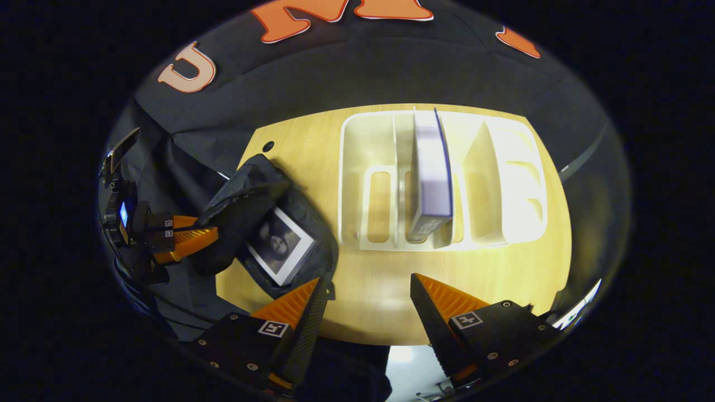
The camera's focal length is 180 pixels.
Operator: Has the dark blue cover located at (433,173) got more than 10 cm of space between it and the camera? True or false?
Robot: True
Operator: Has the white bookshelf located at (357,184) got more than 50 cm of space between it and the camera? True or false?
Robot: False
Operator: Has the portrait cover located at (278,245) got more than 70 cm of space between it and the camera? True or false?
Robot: False
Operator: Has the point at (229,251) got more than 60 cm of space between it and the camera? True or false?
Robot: False
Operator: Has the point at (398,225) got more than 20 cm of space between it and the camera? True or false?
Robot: True
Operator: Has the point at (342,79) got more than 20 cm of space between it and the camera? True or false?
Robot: True
